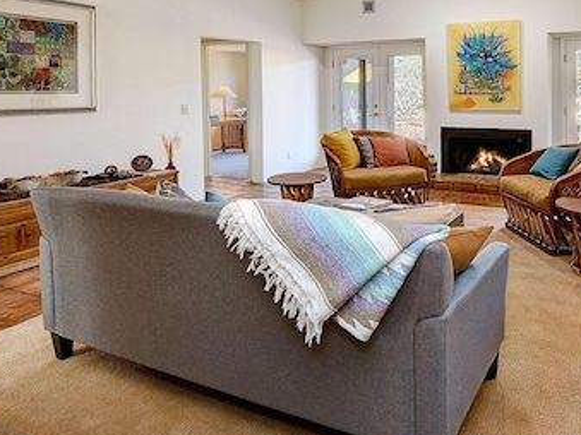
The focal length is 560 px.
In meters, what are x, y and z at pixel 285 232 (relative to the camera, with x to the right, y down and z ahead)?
(-0.01, 0.04, 1.70)

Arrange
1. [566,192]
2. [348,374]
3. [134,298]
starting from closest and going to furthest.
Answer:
1. [348,374]
2. [134,298]
3. [566,192]

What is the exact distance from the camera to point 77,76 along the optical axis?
5093 millimetres

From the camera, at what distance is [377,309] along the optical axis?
5.21 feet

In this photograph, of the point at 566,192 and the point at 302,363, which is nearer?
the point at 302,363

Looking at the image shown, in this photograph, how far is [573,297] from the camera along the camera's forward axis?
10.3 ft

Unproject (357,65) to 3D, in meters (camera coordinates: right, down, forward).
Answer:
(1.01, -2.26, 8.20)

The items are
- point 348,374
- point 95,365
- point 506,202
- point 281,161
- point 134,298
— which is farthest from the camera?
point 281,161

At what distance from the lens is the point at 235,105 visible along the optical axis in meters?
13.4

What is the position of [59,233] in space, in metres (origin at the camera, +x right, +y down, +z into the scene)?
(-0.96, 0.06, 2.58)

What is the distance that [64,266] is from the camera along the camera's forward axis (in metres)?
2.61

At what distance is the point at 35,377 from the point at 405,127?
20.0ft

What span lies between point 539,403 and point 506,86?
539 centimetres

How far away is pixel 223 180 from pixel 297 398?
648cm

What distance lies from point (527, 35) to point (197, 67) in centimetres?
389

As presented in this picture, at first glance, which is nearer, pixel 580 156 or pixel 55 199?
pixel 55 199

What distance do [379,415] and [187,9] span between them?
5429 mm

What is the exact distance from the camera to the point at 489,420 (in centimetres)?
202

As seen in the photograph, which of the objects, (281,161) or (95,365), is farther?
(281,161)

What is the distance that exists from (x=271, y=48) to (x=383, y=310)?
21.0 ft

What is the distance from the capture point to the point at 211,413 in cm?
226

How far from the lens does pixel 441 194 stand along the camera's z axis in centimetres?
676

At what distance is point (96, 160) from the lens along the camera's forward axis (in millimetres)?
5365
